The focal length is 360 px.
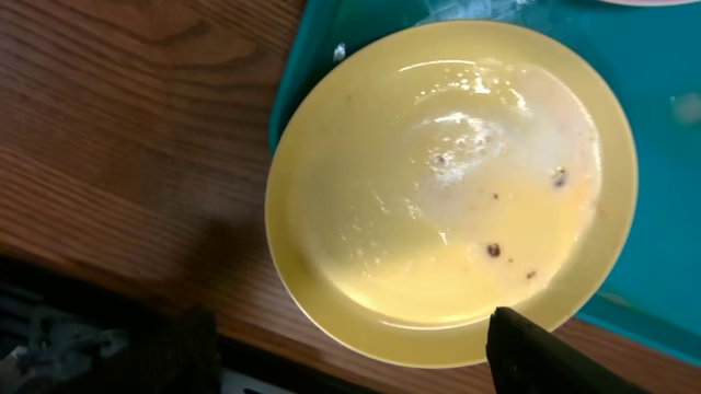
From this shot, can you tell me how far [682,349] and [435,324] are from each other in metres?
0.176

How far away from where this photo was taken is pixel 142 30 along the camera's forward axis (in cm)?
17.9

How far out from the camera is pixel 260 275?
24.1 centimetres

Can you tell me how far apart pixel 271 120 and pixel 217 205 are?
0.073 meters

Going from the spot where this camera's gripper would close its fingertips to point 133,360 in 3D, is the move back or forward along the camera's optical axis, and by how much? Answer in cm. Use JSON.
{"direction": "back", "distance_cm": 3.2}

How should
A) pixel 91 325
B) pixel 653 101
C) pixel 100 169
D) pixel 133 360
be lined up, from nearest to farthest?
pixel 133 360
pixel 653 101
pixel 100 169
pixel 91 325

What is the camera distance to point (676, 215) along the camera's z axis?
20.6 centimetres

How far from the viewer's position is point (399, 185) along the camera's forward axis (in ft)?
0.638

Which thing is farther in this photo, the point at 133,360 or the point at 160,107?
the point at 160,107

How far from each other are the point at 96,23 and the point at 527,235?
0.257 metres

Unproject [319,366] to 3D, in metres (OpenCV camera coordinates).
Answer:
(-0.026, 0.131, 0.276)

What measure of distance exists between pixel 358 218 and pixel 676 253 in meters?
0.198

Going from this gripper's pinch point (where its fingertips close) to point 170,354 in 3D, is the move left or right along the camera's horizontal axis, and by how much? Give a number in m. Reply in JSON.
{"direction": "left", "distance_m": 0.036}

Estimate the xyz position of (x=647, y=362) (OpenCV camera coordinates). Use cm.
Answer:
(21.6, 12.0, 25.7)

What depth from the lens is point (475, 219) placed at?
0.201 metres

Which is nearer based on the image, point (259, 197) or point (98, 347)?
point (259, 197)

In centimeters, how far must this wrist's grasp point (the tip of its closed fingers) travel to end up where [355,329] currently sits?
12.7

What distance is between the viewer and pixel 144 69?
0.615 feet

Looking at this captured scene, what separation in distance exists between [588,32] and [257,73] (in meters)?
0.164

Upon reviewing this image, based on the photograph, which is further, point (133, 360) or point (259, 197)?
point (259, 197)

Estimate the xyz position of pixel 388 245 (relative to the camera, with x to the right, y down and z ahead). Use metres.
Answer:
(0.021, 0.028, 0.208)

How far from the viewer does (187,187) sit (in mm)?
216

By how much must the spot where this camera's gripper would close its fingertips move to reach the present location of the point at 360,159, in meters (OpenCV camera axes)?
(0.006, -0.054, 0.094)

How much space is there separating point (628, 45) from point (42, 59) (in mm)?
299

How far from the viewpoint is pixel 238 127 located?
0.651 feet

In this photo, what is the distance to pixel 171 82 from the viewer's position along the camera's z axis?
19.0 cm

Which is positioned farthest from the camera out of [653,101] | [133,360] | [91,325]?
[91,325]
